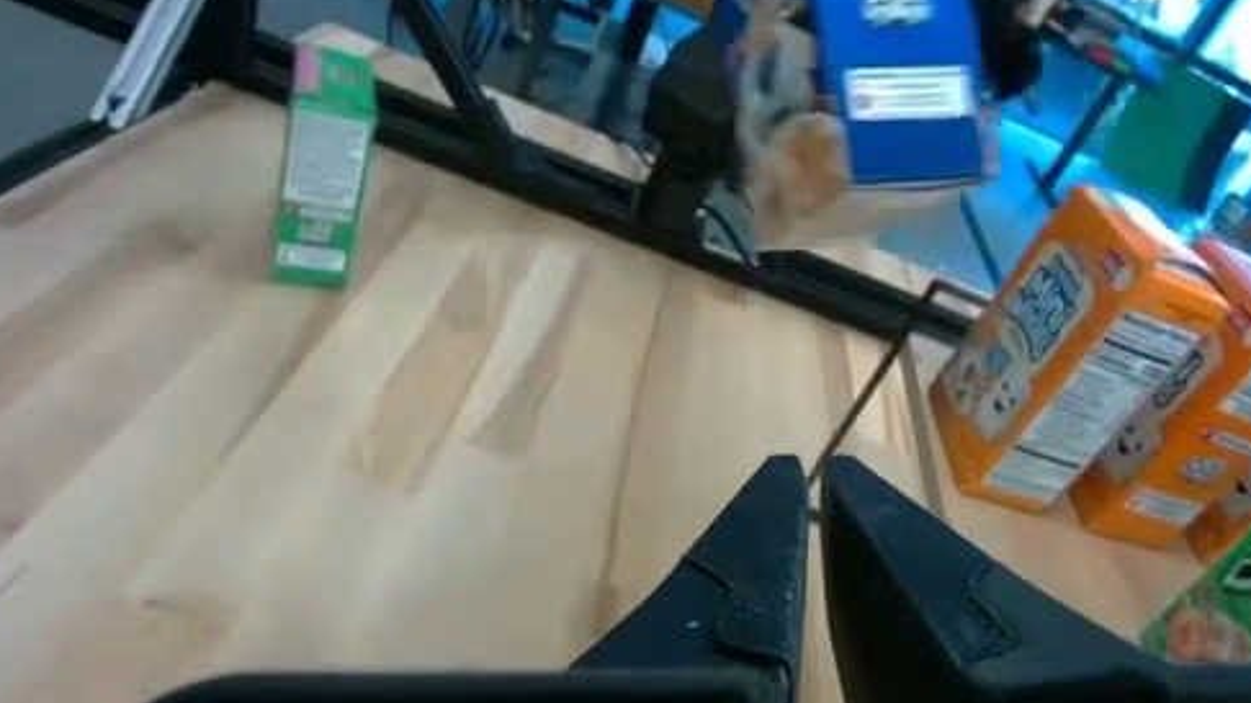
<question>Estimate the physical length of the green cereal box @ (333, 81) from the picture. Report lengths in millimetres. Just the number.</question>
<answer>134</answer>
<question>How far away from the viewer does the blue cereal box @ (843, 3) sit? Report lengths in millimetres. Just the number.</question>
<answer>208</answer>
